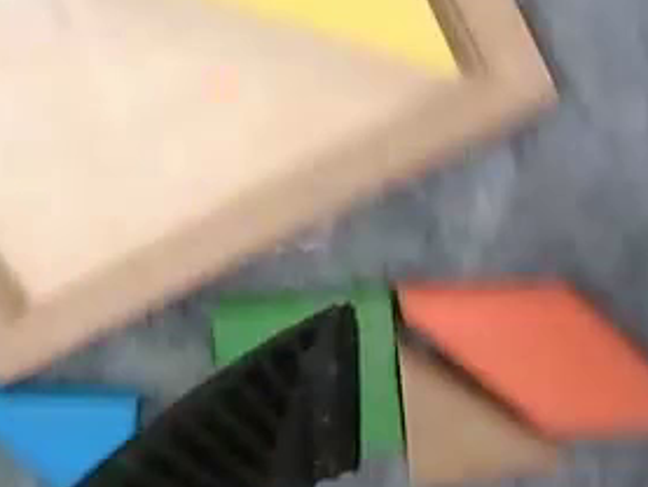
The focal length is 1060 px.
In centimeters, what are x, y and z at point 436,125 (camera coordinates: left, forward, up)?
(-2.1, 20.1, 2.3)

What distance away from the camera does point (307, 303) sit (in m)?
0.216

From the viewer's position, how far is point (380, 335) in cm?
22.0

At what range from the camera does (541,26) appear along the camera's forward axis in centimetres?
20.5

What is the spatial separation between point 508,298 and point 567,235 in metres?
0.019

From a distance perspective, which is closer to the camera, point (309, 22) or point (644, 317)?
point (309, 22)

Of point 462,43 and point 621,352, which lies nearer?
point 462,43

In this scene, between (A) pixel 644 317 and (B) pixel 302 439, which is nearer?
(B) pixel 302 439

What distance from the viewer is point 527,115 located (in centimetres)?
21.1

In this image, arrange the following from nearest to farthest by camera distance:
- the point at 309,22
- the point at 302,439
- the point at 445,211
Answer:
the point at 302,439 → the point at 309,22 → the point at 445,211

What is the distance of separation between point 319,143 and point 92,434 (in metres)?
0.074

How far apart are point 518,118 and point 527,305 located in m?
0.040

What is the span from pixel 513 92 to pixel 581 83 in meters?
0.018

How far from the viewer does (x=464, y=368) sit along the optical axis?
22.6 centimetres

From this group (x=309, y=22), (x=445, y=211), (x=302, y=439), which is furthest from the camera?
(x=445, y=211)

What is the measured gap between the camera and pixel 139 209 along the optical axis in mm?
210

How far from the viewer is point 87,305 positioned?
8.27 inches

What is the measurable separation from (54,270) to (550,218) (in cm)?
10.0

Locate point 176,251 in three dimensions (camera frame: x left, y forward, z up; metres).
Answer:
(0.028, 0.209, -0.001)

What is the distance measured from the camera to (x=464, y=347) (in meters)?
0.222

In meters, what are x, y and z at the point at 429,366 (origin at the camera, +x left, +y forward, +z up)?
(-0.022, 0.226, -0.026)

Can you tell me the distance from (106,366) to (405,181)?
72 mm

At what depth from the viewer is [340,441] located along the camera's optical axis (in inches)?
4.64
